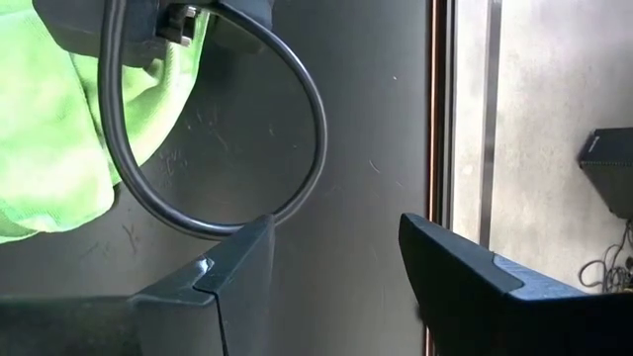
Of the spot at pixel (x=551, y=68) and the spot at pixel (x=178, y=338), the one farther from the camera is the spot at pixel (x=551, y=68).
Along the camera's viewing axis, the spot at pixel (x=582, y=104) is 6ft out.
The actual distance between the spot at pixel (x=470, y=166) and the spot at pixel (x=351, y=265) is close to 4ft.
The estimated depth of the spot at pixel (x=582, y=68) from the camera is 6ft.
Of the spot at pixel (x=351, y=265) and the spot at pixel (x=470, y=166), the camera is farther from the spot at pixel (x=470, y=166).
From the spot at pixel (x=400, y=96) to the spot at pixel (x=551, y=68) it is 6ft.
